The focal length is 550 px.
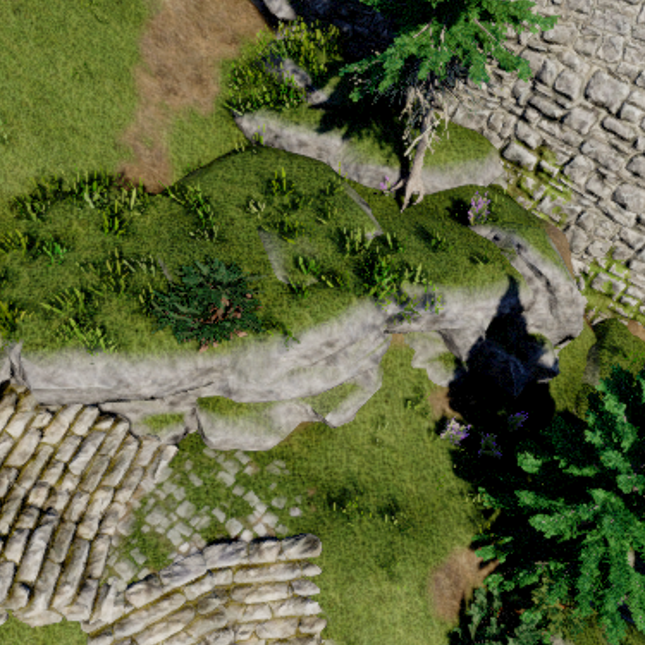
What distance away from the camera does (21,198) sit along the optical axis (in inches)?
491

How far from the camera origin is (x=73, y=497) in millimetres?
10463

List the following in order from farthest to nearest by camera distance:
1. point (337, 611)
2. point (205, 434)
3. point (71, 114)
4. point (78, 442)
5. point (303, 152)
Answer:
1. point (303, 152)
2. point (71, 114)
3. point (205, 434)
4. point (78, 442)
5. point (337, 611)

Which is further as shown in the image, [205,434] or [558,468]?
[205,434]

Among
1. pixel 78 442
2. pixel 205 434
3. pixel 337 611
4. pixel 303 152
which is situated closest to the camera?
pixel 337 611

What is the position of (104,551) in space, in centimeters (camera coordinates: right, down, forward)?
(-399, 424, 1004)

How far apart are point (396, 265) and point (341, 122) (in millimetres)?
5038

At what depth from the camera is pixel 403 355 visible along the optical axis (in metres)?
12.7

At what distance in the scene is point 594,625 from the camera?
10.7m

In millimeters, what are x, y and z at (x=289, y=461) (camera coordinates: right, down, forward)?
(-680, 3054, 11764)

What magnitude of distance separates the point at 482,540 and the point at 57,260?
10.6 metres

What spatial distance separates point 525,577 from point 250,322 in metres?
7.38

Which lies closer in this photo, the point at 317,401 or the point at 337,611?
the point at 337,611

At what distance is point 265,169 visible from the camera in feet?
46.5

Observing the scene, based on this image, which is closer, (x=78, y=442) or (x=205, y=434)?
(x=78, y=442)

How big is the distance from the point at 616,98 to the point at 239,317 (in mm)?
10333

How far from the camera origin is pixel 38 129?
508 inches

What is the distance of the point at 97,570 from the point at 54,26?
12.3 m

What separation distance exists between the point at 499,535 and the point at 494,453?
1.83m

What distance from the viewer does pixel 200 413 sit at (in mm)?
11825

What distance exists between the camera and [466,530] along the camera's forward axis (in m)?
11.3

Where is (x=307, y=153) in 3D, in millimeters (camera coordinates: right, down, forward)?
(-359, -4366, 14902)

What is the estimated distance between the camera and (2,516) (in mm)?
9623
